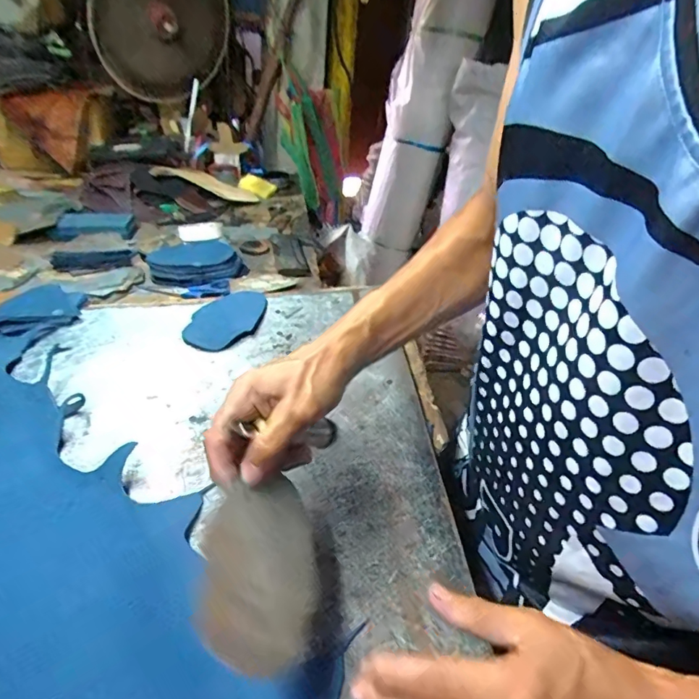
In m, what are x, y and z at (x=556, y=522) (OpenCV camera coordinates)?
(0.130, 0.108, 0.299)

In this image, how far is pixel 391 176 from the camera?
2.242 metres

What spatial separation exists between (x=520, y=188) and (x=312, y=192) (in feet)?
3.414

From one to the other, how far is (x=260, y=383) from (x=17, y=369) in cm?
41.6

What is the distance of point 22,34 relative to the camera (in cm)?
122.5

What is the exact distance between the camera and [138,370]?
58.6cm

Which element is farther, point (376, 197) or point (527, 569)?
point (376, 197)

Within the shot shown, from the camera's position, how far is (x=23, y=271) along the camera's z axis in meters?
0.816

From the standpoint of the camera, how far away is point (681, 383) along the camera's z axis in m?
0.208

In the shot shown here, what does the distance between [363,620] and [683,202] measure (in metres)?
0.339

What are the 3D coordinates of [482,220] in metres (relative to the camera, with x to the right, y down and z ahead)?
(0.114, -0.111, 0.411)

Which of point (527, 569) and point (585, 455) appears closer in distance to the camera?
point (585, 455)

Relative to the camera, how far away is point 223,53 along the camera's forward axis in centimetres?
141.1

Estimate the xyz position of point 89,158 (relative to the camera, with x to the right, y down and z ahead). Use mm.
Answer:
(-680, -500, 1249)

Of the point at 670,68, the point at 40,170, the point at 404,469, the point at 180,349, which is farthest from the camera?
the point at 40,170

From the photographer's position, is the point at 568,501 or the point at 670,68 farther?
the point at 568,501

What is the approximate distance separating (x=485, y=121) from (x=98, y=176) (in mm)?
1483

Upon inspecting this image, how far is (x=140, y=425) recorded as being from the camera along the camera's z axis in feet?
1.703

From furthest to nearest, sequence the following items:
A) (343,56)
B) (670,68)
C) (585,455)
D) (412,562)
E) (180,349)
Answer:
(343,56)
(180,349)
(412,562)
(585,455)
(670,68)

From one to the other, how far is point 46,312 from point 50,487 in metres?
0.300

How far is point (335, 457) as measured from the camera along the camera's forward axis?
0.485m

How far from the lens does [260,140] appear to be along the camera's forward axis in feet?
4.422

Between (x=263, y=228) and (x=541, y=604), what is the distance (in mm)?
881
